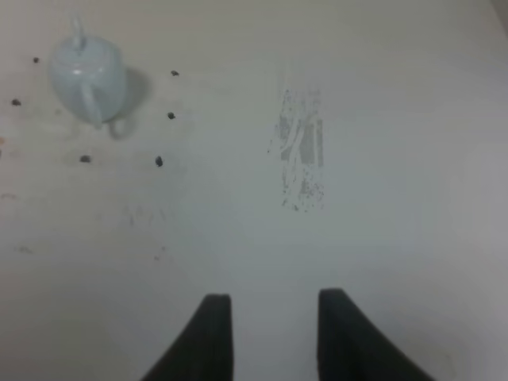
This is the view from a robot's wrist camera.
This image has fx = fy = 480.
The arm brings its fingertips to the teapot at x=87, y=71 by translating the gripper 0.155 metres left, 0.009 metres up and 0.356 metres forward.
